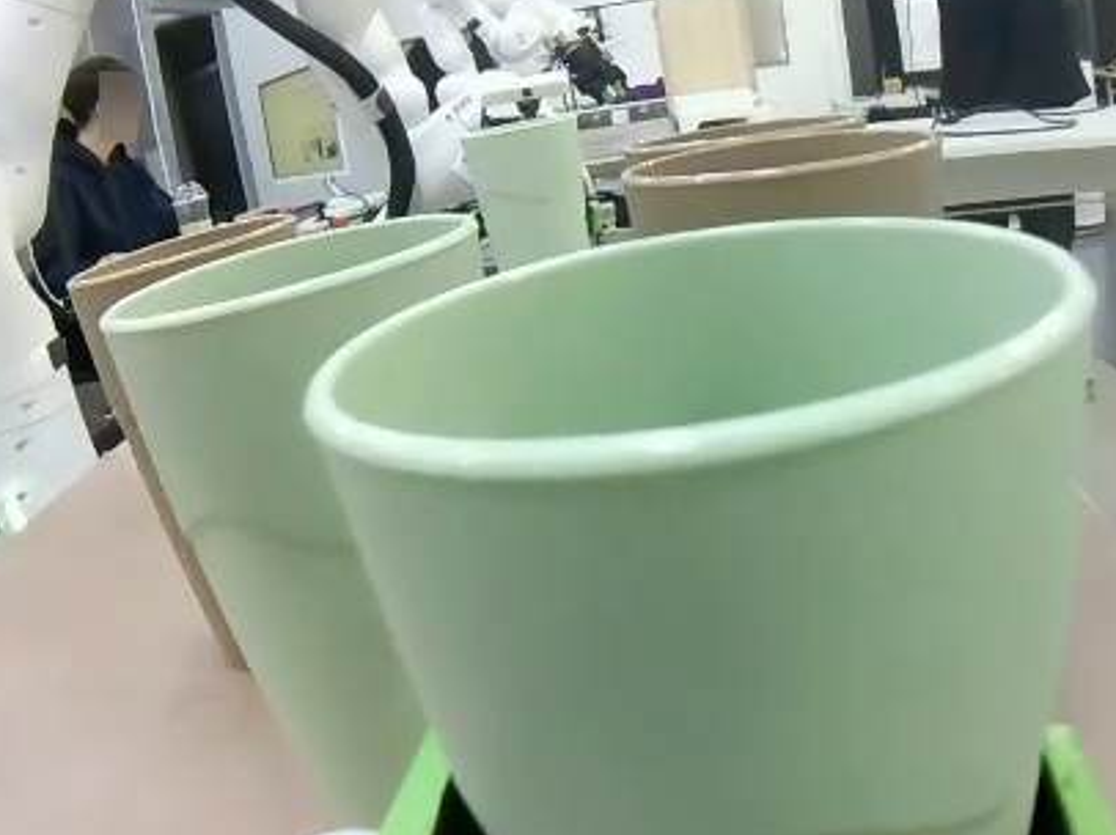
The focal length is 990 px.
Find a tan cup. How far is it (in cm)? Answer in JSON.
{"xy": [837, 171], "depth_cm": 22.4}
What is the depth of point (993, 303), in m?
0.105
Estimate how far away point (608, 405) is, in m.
0.132
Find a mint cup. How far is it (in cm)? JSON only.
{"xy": [716, 501], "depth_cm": 6.4}
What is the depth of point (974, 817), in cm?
8.7
